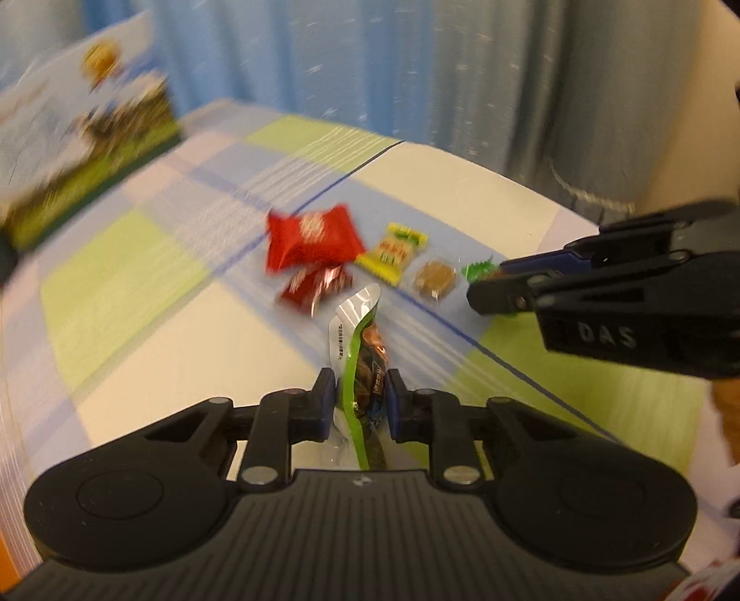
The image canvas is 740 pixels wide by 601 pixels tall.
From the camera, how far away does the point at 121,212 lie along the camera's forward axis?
305mm

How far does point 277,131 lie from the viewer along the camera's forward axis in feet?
1.243

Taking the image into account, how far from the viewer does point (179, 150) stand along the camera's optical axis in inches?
15.11

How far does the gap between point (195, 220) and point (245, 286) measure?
10.5cm

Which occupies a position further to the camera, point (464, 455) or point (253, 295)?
point (253, 295)

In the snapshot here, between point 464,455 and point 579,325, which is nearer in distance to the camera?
point 464,455

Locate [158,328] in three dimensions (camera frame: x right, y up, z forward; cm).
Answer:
(-14.0, -2.5, 20.9)

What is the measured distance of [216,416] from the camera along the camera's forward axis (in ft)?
0.273

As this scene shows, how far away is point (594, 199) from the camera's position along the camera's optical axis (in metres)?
0.943

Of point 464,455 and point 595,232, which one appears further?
point 595,232

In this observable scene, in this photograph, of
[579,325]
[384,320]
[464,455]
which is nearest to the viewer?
[464,455]

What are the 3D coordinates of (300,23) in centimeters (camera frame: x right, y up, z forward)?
(-12.0, 53.0, 52.1)

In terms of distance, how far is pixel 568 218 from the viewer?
10.06 inches

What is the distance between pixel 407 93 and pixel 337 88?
0.271 meters

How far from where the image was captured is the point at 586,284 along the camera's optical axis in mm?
102

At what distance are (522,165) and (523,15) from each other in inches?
23.95

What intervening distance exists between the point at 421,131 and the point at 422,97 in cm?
11.6

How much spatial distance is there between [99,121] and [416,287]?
0.410 meters

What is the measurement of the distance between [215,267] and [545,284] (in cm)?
21.7

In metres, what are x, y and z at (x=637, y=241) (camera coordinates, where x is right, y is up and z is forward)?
(0.135, 0.025, 0.128)

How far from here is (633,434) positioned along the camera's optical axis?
5.57 inches

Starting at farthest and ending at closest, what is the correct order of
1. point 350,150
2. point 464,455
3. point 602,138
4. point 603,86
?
point 602,138 → point 603,86 → point 350,150 → point 464,455

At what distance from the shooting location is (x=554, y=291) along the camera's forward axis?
114mm
